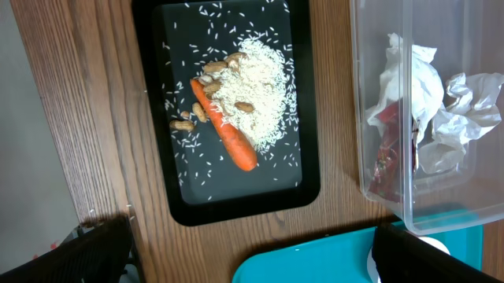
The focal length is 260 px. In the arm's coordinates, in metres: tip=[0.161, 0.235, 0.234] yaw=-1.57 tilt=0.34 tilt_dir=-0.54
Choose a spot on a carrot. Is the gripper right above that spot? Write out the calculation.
Carrot: at (224, 126)
Where the gripper would land: (218, 138)
Gap right in the picture: about 0.006 m
Gap up in the picture: about 0.017 m
Picture right, in the arm's axes = (cos(yaw), sin(yaw)) = (cos(-1.57), sin(-1.57)) = (0.001, -1.000)
Picture up, in the arm's axes = (-sin(yaw), cos(yaw)) = (1.000, 0.001)
Move = gap right * picture right + gap up * picture up = 0.006 * (0.001, -1.000) + 0.017 * (1.000, 0.001) = (0.017, -0.006) m
Goal = tip + move = (0.161, 0.235) + (0.017, -0.006) = (0.178, 0.229) m
Length of the move = sqrt(0.017^2 + (-0.006)^2) = 0.018 m
Lined up (within 0.02 m)? 0.018 < 0.02, so yes
